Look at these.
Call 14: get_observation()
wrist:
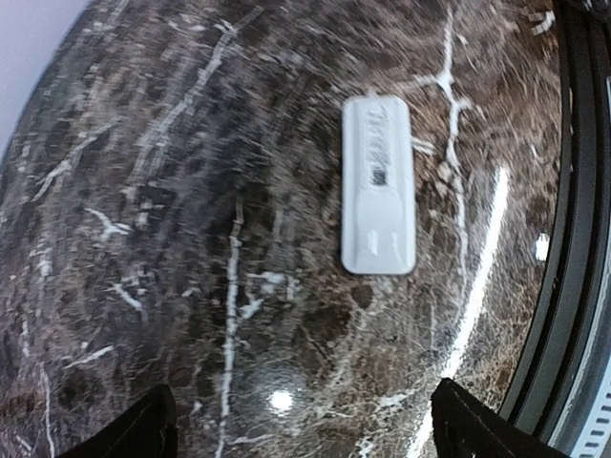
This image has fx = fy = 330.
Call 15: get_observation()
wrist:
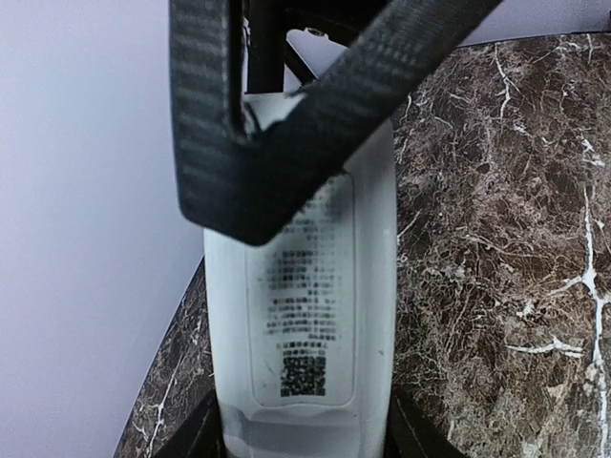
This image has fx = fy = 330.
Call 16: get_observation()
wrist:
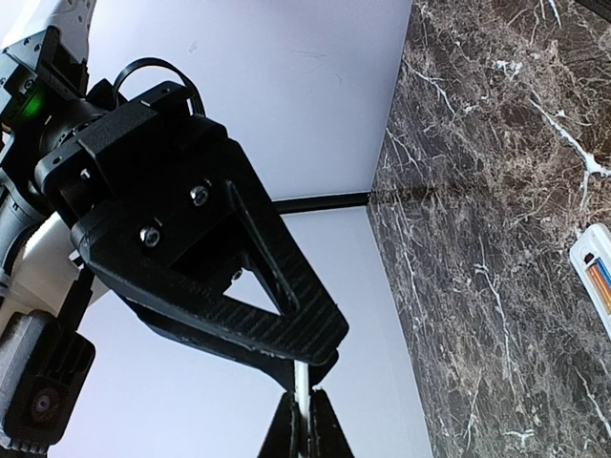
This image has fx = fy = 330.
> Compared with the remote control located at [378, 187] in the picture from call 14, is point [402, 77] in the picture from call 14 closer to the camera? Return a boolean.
False
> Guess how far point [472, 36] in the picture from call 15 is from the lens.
0.493 metres.
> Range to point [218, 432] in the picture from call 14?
0.223 metres.
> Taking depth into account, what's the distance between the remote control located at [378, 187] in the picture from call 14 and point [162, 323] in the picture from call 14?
0.201 metres.
